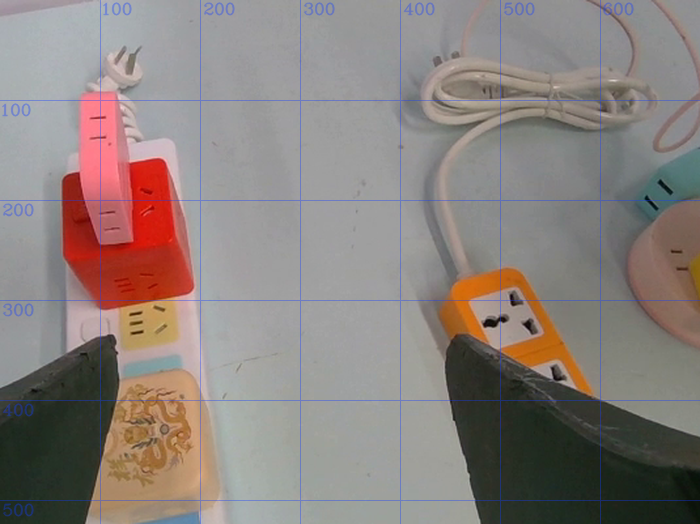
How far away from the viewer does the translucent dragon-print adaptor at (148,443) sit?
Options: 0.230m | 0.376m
0.230m
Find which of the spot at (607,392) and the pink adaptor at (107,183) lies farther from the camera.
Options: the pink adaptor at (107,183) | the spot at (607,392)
the spot at (607,392)
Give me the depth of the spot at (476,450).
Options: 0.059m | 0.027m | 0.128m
0.128m
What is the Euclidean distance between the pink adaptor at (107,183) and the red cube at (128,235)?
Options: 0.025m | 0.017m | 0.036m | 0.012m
0.036m
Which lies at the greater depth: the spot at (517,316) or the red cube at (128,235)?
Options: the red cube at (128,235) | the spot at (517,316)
the spot at (517,316)
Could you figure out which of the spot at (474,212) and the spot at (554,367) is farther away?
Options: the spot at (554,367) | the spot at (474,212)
the spot at (474,212)
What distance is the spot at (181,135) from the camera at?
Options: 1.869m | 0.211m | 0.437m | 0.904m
0.437m
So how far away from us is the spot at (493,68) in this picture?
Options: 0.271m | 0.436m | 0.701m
0.436m
